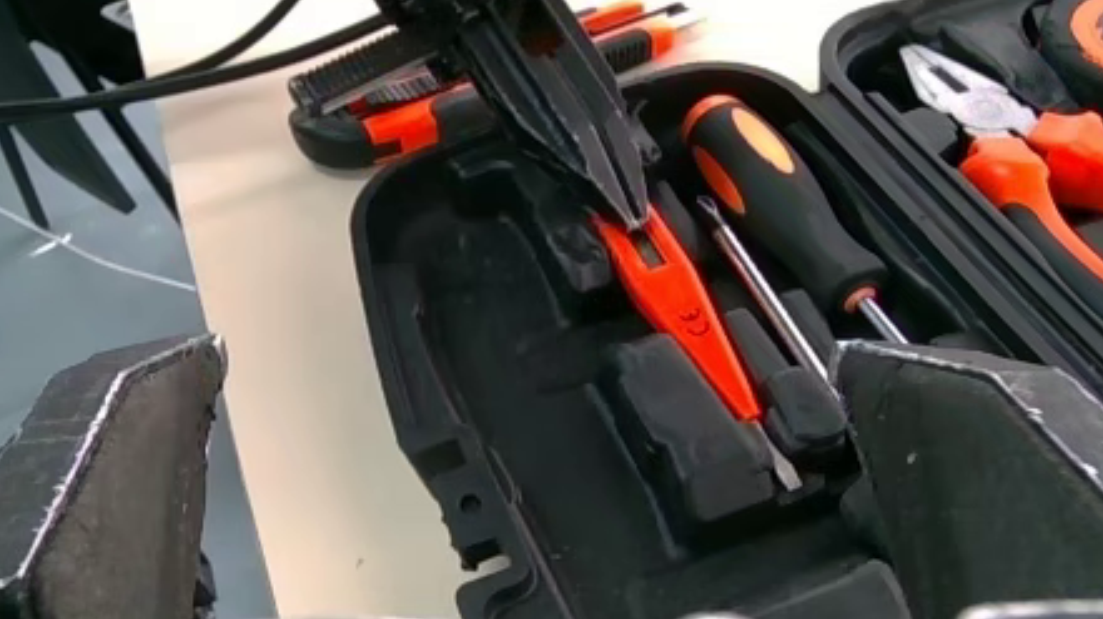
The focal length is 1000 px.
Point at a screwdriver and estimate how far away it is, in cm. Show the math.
Location: (753, 169)
Opposite edges: (770, 249), (828, 200)
Size in pixels = √((828 - 770)² + (249 - 200)²) = 76 px
True size ≈ 2.0 cm
Depth = focal length · true size / size in pixels = 1000 · 2.0 / 76 = 26.3 cm
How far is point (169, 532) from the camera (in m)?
0.08
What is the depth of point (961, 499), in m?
0.08
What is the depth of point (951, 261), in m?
0.24
